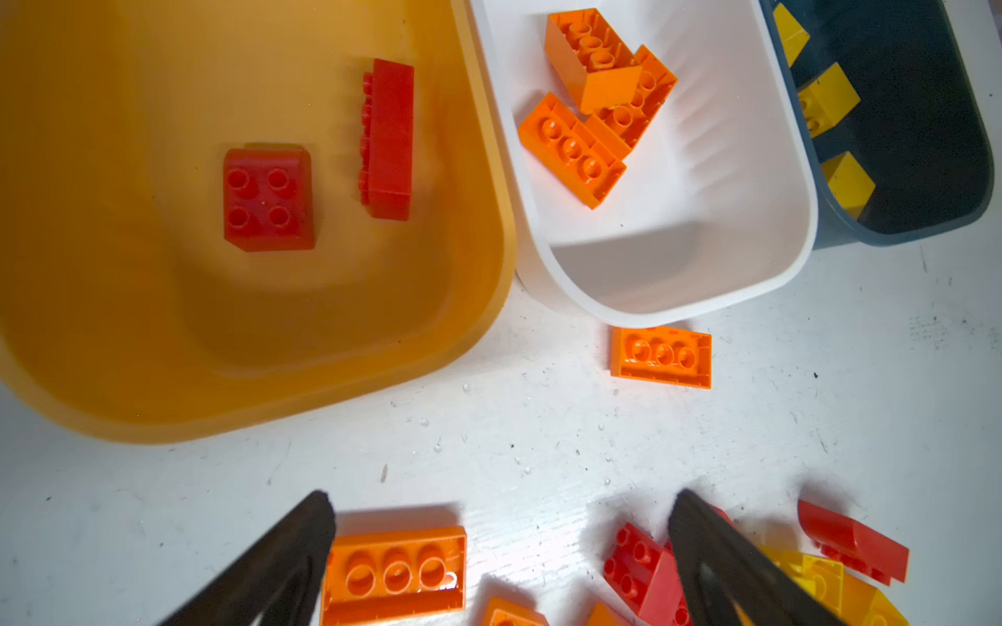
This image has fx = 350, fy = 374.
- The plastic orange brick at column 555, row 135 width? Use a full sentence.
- The estimated width of the plastic orange brick at column 555, row 135 is 3.5 centimetres.
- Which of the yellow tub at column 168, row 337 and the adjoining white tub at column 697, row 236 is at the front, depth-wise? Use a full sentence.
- Comparing how far the yellow tub at column 168, row 337 and the adjoining white tub at column 697, row 236 are from the camera, the nearer is the yellow tub.
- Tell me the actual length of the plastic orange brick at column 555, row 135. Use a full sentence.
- In real life, the plastic orange brick at column 555, row 135 is about 6.4 centimetres long.
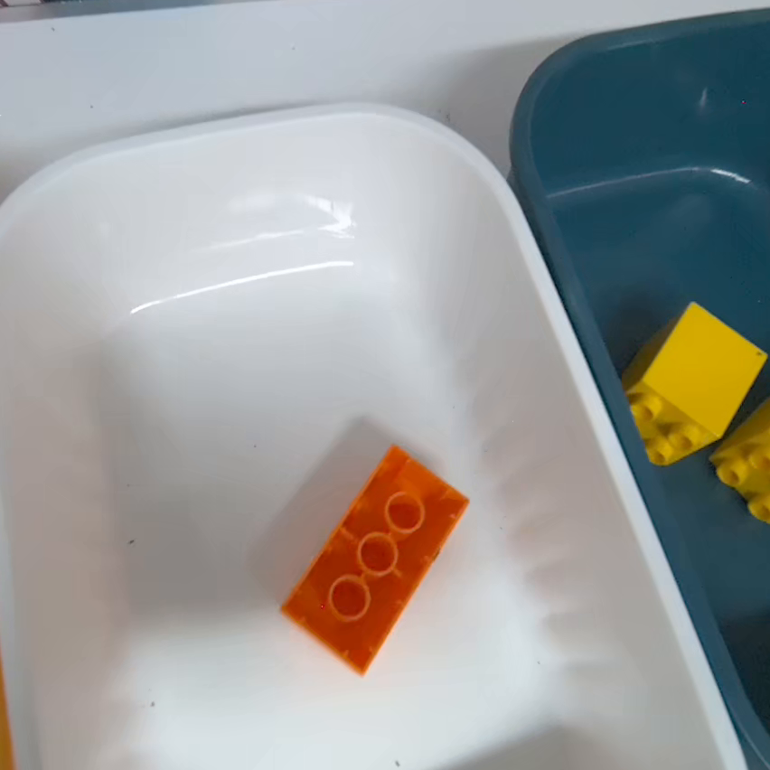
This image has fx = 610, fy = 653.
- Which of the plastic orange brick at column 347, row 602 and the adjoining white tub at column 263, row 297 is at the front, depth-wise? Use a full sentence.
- Comparing how far the plastic orange brick at column 347, row 602 and the adjoining white tub at column 263, row 297 are from the camera, the nearer is the plastic orange brick.
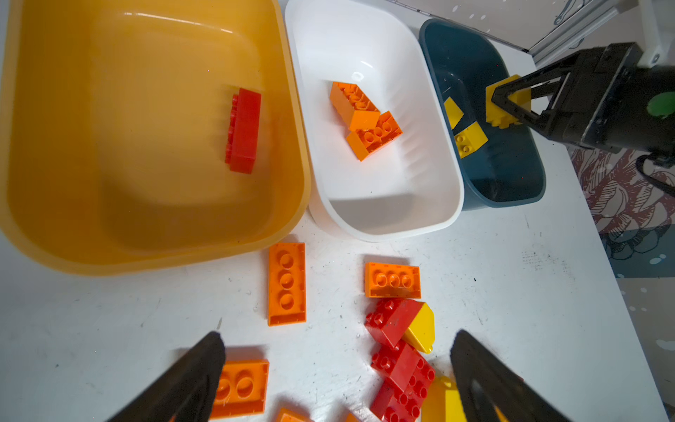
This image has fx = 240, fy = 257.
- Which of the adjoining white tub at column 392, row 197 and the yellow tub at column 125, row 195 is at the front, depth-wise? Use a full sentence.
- Comparing how far the adjoining white tub at column 392, row 197 and the yellow tub at column 125, row 195 are from the camera, the nearer is the yellow tub.
